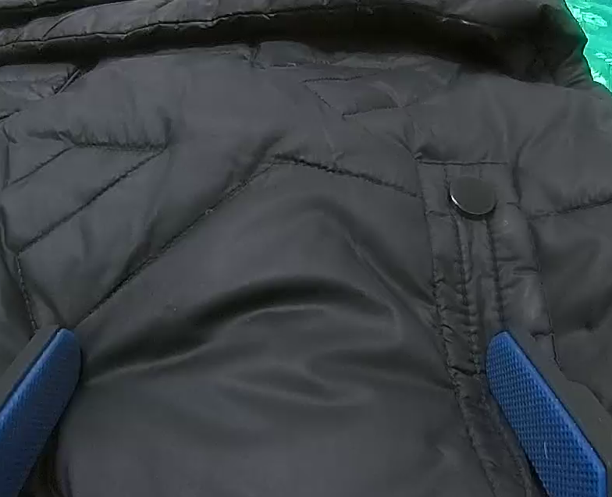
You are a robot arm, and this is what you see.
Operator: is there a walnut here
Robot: nope
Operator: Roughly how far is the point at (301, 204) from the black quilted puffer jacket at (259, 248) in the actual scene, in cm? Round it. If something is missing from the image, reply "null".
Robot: 2
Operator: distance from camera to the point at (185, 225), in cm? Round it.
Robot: 13
